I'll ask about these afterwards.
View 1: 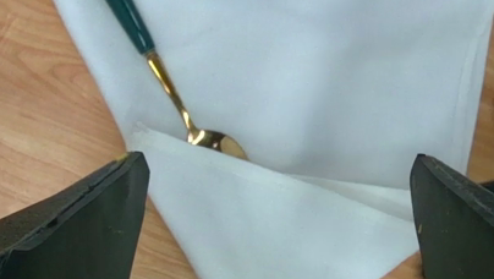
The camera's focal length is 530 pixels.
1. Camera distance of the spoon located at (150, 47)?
Around 32 centimetres.
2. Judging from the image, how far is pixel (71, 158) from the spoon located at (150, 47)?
It comes to 8 centimetres.
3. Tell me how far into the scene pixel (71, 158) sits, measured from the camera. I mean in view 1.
It's roughly 31 centimetres from the lens.
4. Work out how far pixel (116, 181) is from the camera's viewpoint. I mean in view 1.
Roughly 12 centimetres from the viewpoint.
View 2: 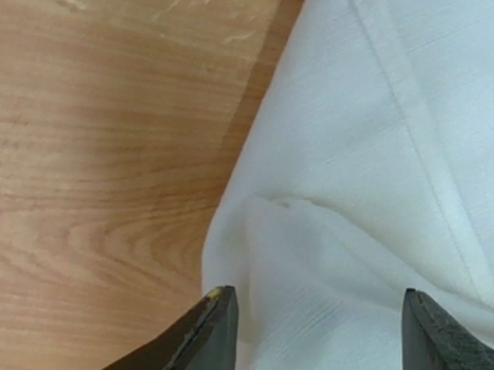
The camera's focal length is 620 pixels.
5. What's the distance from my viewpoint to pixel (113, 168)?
I'd estimate 20 centimetres.
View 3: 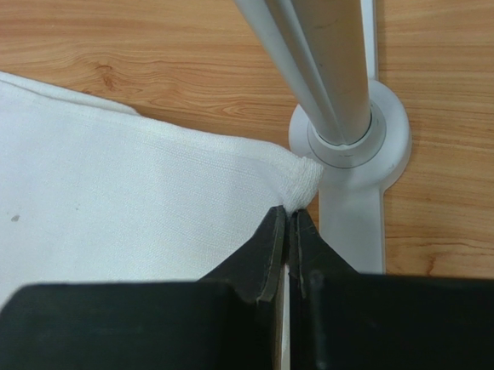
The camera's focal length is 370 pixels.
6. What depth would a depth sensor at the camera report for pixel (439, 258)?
I'd estimate 17 centimetres.
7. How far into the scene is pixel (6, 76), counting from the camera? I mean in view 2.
Around 19 centimetres.
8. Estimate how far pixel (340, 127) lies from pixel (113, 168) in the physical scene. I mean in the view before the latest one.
Estimated: 7 centimetres.
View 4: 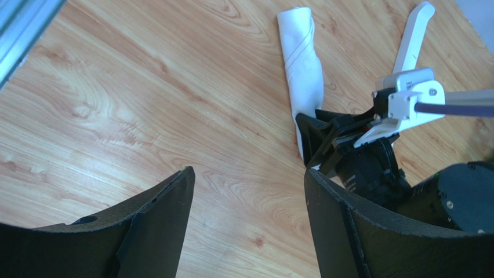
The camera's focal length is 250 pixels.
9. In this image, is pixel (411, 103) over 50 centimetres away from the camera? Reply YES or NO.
NO
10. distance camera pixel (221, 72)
About 33 centimetres from the camera.
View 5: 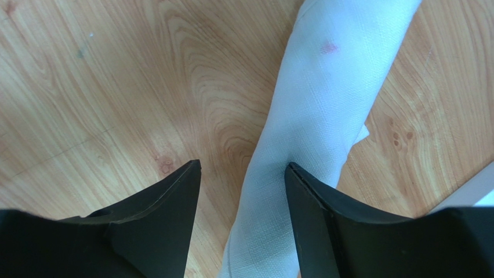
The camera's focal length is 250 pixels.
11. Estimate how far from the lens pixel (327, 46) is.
Somewhere near 14 centimetres.
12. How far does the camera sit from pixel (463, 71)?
Roughly 18 centimetres.
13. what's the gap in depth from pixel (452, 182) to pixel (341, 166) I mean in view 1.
23 centimetres more distance.
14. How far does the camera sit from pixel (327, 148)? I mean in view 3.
Depth: 15 centimetres.
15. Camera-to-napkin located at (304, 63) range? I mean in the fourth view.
About 33 centimetres from the camera.
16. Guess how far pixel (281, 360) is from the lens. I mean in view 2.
Its depth is about 19 centimetres.
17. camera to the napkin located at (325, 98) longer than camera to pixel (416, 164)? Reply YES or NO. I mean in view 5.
NO
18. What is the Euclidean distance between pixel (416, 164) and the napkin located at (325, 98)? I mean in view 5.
Just about 11 centimetres.
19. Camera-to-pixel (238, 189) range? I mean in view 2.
That's 20 centimetres.
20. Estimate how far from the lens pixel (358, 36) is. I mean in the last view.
Roughly 13 centimetres from the viewpoint.
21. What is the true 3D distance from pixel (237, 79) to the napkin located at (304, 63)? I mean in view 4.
About 9 centimetres apart.
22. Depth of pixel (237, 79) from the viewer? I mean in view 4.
Its depth is about 34 centimetres.
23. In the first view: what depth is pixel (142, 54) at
Looks like 32 centimetres.
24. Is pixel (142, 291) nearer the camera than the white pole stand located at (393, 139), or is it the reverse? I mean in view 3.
Pixel (142, 291).
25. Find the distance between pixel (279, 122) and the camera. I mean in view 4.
37 centimetres from the camera.
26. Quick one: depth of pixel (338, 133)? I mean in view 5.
About 14 centimetres.
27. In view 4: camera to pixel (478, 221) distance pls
About 16 centimetres from the camera.
